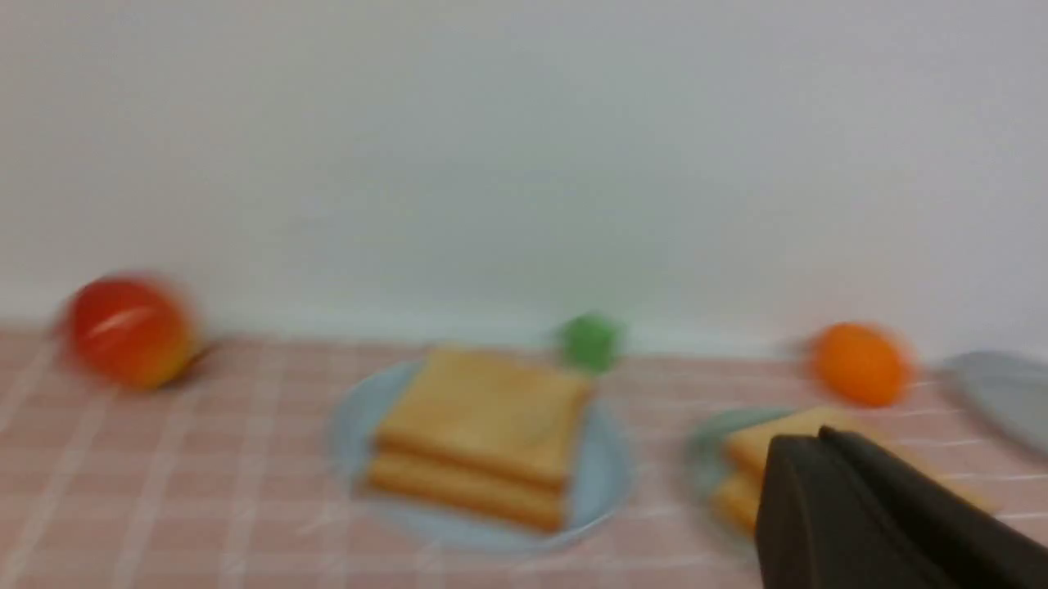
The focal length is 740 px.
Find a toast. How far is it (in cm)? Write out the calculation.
Location: (485, 415)
Opposite edges: (402, 396), (578, 434)
Apparent size = √((578 - 402)² + (434 - 396)²) = 180 px
Actual size ≈ 10.5 cm
Depth = focal length · actual size / apparent size = 740 · 10.5 / 180 = 43.2 cm
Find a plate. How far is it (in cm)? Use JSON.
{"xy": [602, 483], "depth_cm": 44.6}
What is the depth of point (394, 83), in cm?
49.5
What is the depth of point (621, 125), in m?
0.534
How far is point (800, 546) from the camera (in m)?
0.094
